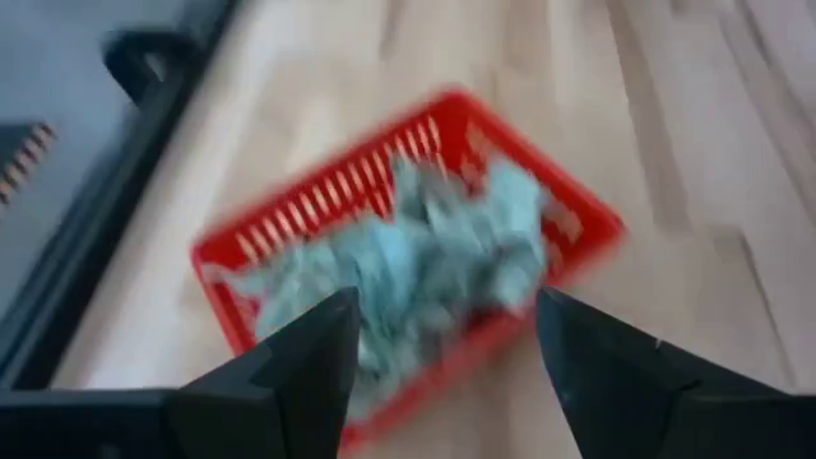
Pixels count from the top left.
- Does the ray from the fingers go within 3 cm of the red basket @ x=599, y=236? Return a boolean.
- False
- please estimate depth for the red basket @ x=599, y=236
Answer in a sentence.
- Measured from the camera, the red basket @ x=599, y=236 is 16.6 cm away.
